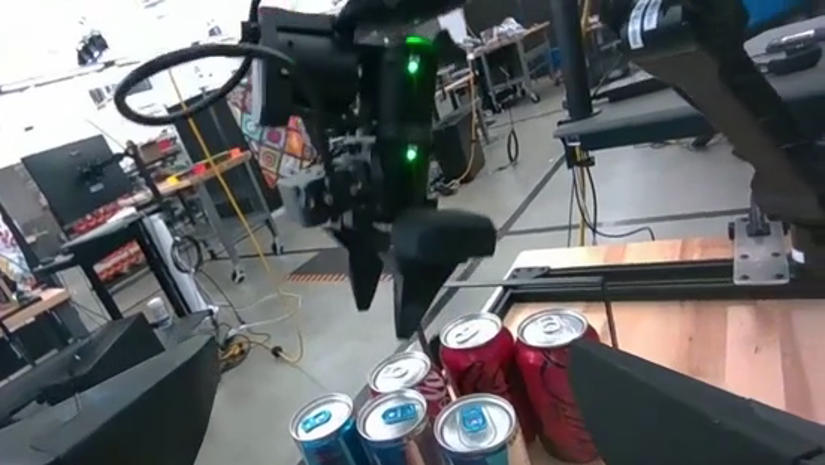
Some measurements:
**Question:** Answer true or false: in the wrist camera view, the gripper is to the left of the red can at pixel (550, 329).
**Answer:** true

**Question:** Stitching this image onto the right end of a panorama, would the red can at pixel (550, 329) sit nearer the stitch line than the far edge?
**Answer:** no

